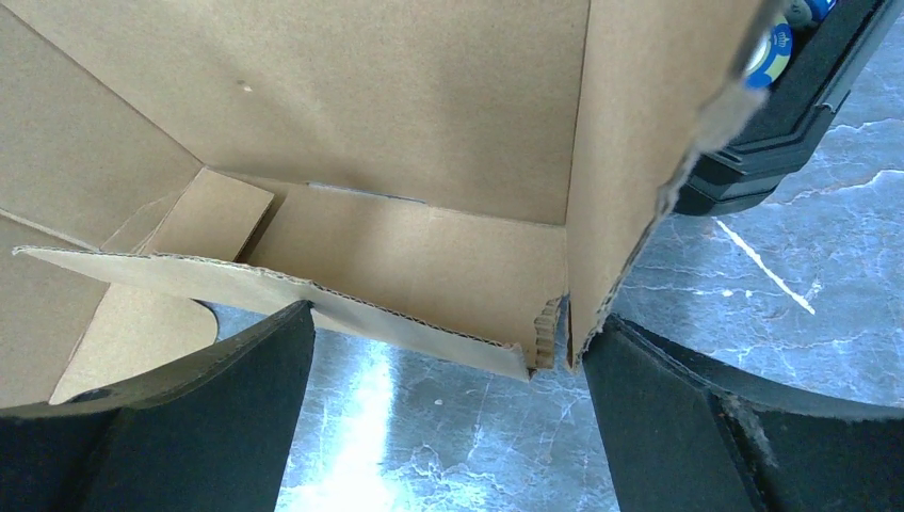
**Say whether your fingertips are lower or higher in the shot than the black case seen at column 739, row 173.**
Lower.

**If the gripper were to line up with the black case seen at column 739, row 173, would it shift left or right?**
Right.

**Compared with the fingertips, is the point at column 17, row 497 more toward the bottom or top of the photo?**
Bottom.

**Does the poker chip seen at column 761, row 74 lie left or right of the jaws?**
Right.

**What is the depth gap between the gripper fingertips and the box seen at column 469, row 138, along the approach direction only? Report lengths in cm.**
About 3.8 centimeters.

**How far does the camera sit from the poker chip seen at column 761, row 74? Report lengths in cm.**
About 13.4 centimeters.

